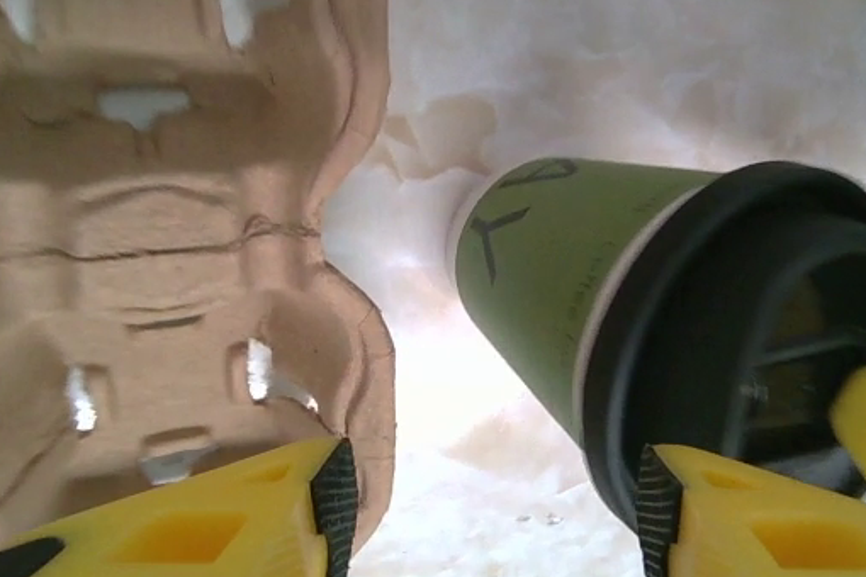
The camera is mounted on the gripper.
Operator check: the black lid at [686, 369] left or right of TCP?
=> Right
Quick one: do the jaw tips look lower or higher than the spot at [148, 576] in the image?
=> Higher
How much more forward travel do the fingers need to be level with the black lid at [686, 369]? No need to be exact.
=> 0.03 m
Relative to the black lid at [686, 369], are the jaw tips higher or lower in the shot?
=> Lower
